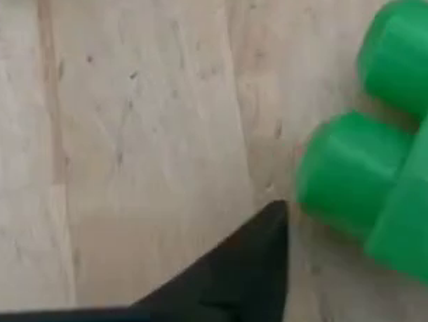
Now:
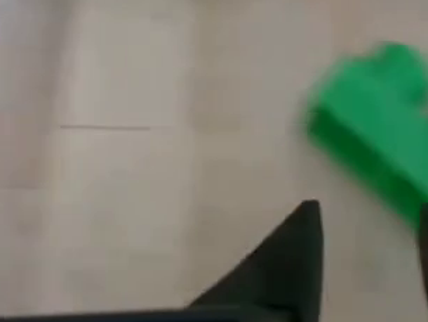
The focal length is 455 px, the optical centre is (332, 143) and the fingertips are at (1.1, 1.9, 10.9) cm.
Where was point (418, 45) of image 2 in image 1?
[350, 13]
